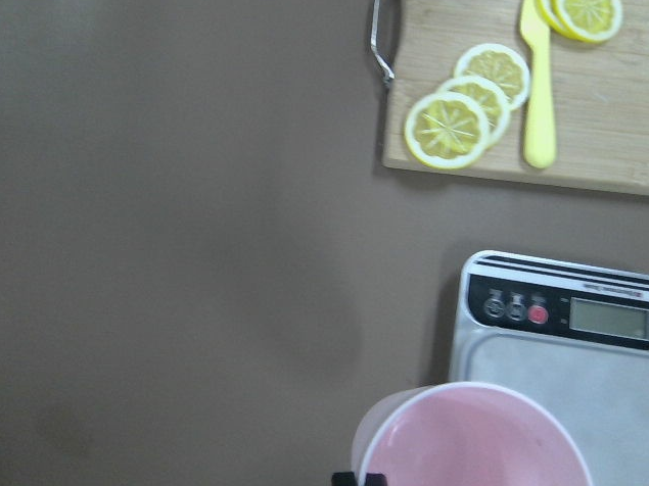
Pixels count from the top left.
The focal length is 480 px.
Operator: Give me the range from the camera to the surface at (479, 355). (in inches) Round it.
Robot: 12 inches
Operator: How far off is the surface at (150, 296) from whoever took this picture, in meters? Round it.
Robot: 0.33 meters
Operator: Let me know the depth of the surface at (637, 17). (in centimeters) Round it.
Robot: 38 centimeters
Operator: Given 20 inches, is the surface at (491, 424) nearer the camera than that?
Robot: yes
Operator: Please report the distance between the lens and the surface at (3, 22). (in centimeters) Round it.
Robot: 37 centimeters
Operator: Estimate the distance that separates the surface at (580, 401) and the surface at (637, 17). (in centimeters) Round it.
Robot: 30 centimeters
